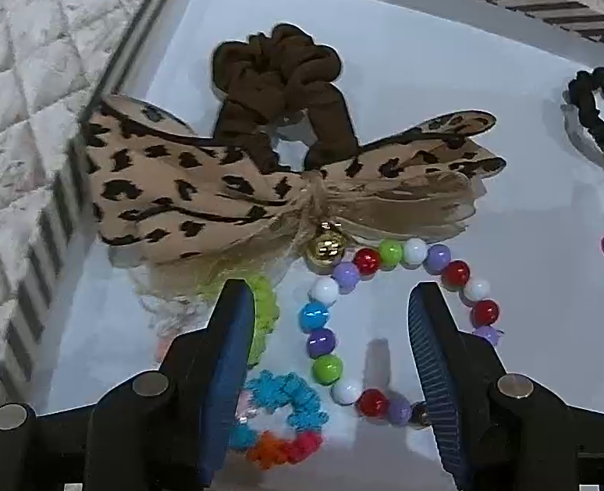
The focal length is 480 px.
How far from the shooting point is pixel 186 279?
0.151 meters

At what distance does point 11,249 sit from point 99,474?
0.137m

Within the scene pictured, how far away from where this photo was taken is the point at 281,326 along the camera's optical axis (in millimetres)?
162

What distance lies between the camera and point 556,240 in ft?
0.602

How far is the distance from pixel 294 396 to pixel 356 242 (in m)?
0.057

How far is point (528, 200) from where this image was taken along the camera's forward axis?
0.188m

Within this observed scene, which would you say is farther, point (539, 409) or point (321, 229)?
point (321, 229)

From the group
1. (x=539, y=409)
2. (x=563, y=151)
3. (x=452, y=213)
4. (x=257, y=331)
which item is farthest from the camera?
(x=563, y=151)

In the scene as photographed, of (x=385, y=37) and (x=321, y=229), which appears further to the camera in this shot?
(x=385, y=37)

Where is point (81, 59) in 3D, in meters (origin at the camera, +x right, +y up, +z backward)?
(-0.105, 0.083, -0.197)

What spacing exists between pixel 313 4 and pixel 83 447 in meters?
0.208

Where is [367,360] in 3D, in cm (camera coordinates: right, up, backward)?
(2.2, -4.0, -16.2)

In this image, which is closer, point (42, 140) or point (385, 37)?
point (42, 140)

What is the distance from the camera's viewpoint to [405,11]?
215mm

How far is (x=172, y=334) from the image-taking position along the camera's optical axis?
15.2cm

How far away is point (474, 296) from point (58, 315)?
145mm

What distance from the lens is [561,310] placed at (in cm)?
17.4

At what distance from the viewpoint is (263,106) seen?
16.4cm

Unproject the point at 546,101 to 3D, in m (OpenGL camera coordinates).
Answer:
(0.120, 0.068, -0.208)

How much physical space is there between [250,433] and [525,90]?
0.194 metres

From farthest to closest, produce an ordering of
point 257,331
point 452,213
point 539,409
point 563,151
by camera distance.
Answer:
point 563,151 > point 452,213 > point 257,331 > point 539,409

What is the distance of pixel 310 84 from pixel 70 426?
0.137m

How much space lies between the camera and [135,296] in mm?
161
